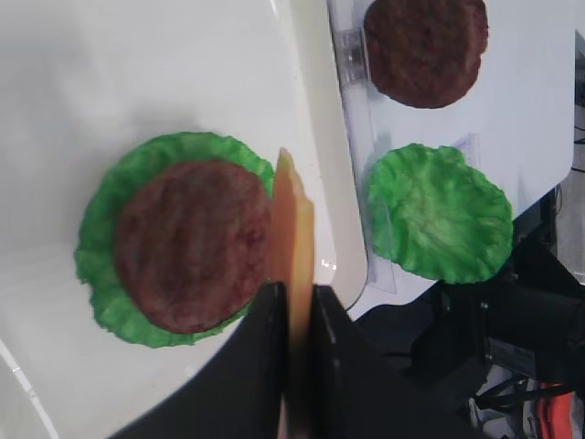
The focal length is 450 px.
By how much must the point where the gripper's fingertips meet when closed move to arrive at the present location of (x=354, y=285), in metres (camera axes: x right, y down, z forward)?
(0.046, 0.039, 0.226)

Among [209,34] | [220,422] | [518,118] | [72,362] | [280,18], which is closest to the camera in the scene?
[220,422]

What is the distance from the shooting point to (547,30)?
0.540 m

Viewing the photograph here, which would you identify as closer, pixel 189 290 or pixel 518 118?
pixel 189 290

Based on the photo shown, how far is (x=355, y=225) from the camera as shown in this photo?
0.342m

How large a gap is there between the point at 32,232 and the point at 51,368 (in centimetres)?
7.1

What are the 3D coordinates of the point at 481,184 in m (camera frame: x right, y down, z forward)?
(0.131, -0.011, 0.315)

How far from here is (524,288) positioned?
51.0cm

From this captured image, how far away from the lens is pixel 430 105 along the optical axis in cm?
31.5

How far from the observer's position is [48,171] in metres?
0.215

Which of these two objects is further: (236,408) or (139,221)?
(139,221)

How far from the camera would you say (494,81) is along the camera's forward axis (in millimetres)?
483

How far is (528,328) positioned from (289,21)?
40.6 centimetres

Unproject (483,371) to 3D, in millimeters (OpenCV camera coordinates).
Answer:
(218, 198, 520)

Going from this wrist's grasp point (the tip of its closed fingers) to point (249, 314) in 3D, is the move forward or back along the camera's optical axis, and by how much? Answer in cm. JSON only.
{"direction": "back", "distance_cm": 2.3}

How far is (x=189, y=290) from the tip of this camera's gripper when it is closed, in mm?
119

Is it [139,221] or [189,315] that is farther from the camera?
[189,315]

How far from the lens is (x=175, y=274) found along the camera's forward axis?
219 millimetres

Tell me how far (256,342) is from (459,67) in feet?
0.836

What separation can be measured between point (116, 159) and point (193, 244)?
0.062m

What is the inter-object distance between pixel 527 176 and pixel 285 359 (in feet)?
1.832

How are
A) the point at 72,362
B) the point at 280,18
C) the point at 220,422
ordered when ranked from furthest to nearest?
the point at 280,18 → the point at 72,362 → the point at 220,422

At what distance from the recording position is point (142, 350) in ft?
0.845

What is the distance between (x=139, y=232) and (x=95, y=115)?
0.066 metres

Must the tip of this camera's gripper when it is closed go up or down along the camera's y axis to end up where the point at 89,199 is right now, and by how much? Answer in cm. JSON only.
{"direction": "up", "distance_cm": 2.8}

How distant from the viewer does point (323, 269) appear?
0.351 metres

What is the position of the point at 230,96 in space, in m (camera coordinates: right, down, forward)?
(-0.038, -0.062, 0.269)
